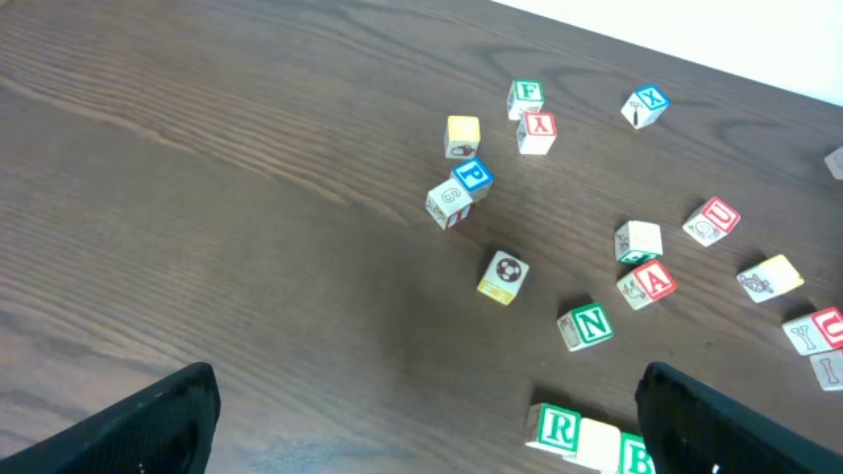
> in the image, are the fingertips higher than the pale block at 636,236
No.
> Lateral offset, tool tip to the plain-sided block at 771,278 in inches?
Right 12.2 inches.
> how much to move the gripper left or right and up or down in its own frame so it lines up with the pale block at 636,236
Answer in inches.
Right 7.5 inches, down 3.7 inches.
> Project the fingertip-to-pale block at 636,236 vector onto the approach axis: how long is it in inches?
10.8 inches.
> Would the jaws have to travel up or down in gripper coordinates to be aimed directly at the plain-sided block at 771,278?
Down.
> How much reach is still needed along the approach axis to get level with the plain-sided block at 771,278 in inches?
10.0 inches.
